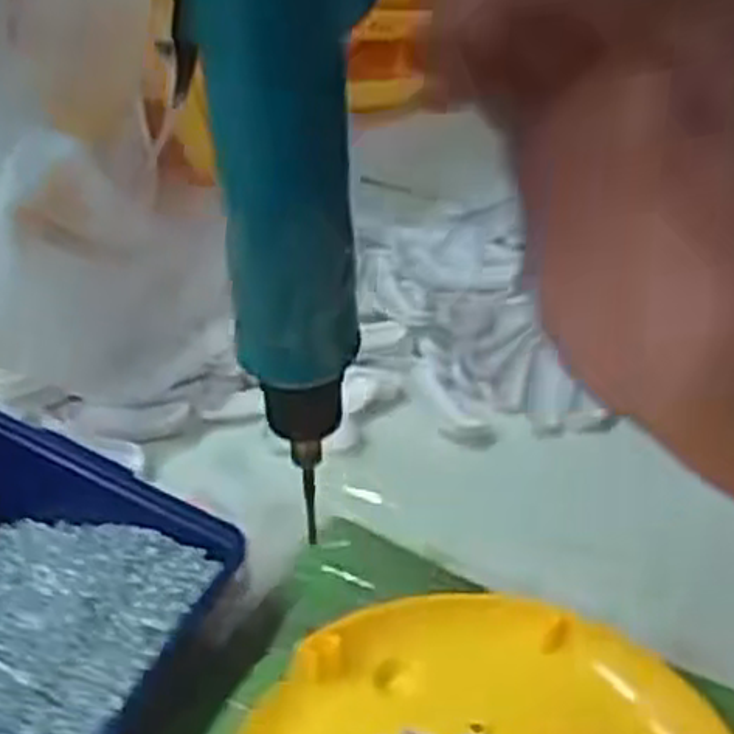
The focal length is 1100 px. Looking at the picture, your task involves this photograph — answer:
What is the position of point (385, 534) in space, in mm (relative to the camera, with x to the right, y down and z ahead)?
(8, 82, 535)

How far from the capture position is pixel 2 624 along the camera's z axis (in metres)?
0.458

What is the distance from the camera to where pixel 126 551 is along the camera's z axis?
1.559 feet

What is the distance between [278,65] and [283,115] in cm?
1.2

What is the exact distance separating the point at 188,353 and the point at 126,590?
0.178 m

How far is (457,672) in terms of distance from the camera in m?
0.447

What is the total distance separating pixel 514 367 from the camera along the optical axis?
24.43 inches

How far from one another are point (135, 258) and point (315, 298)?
0.329 m

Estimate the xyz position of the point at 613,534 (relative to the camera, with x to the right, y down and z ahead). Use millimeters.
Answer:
(117, 82, 543)

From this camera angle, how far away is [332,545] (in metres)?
0.509

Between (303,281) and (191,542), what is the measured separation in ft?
0.729

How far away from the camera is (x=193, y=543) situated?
47.7cm

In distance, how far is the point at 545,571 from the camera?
0.534m

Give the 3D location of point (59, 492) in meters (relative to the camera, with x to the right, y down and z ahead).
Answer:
(-0.145, 0.059, 0.501)

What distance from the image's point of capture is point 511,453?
0.583m

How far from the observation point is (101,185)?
0.565 meters
